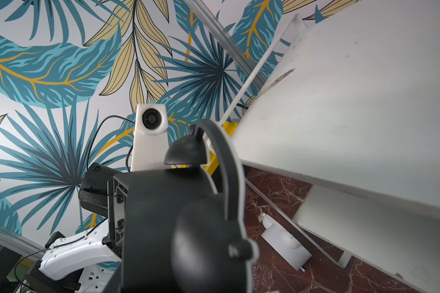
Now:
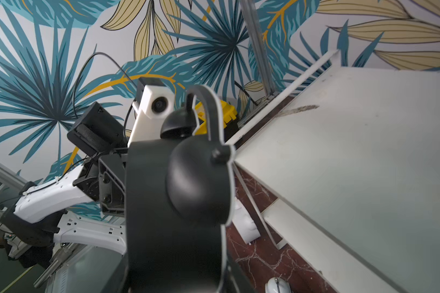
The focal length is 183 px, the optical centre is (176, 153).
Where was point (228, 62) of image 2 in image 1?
[221, 88]
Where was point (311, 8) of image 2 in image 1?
[277, 12]
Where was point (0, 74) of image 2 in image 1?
[24, 157]
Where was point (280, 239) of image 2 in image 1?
[341, 253]
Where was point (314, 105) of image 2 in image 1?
[290, 70]
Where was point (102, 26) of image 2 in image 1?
[100, 94]
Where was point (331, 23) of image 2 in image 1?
[302, 15]
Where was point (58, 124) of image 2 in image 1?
[77, 189]
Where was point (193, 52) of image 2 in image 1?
[185, 89]
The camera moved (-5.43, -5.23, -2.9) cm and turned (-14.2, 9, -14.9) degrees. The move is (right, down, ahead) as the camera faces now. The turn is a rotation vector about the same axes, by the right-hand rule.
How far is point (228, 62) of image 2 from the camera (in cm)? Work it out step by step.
In image 1: (221, 88)
Lens distortion: small, but non-square pixels can throw off triangulation
Depth by eye ≈ 74.9 cm
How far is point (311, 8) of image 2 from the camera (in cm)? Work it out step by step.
In image 1: (277, 12)
Lens distortion: small, but non-square pixels can throw off triangulation
Depth by eye ≈ 52.4 cm
